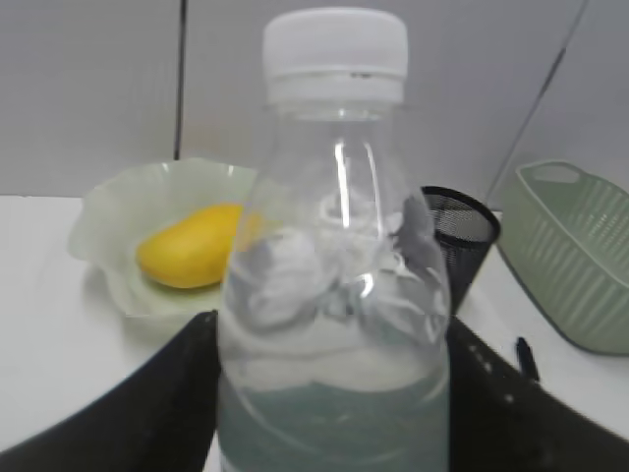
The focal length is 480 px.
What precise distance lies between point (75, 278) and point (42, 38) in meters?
0.19

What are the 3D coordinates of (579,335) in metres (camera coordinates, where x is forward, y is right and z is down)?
(0.465, 0.252, 0.111)

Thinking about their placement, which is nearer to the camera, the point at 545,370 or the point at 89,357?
the point at 89,357

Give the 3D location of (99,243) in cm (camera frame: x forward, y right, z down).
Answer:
(37.7, -16.7, 1.9)

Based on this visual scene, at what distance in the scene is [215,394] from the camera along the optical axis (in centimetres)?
10.7

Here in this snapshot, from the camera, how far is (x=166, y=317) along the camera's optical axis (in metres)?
0.34

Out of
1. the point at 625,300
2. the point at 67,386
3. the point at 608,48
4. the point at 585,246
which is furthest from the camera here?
the point at 585,246

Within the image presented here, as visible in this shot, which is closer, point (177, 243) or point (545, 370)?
point (177, 243)

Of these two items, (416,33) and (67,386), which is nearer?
(67,386)

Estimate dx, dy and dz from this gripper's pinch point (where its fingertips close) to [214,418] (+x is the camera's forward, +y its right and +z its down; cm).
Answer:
(-1.3, -2.5, 0.9)

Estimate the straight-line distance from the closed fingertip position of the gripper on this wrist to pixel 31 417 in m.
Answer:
0.27

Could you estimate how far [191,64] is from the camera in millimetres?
424

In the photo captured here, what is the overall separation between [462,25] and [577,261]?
0.816ft

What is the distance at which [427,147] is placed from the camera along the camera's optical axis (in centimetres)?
55.8

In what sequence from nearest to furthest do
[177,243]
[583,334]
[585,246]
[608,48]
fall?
[177,243] → [583,334] → [608,48] → [585,246]

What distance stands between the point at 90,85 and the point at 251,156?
0.524 feet

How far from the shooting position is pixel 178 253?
0.38 meters

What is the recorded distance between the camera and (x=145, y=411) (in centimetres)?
7.6

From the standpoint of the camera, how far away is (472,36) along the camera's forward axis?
48.2 cm

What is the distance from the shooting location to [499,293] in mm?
509

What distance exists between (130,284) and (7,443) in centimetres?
12.4

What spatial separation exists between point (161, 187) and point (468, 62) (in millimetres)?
331

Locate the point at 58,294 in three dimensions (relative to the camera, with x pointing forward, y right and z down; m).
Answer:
(0.382, -0.201, 0.059)

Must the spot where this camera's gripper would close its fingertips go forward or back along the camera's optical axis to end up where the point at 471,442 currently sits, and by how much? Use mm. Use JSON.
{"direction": "back", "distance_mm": 30}

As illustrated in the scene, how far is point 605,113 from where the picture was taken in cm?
59.8

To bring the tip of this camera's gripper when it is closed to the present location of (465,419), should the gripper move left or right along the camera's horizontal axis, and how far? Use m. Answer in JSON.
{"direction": "right", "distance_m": 0.026}

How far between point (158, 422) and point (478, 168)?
0.58 m
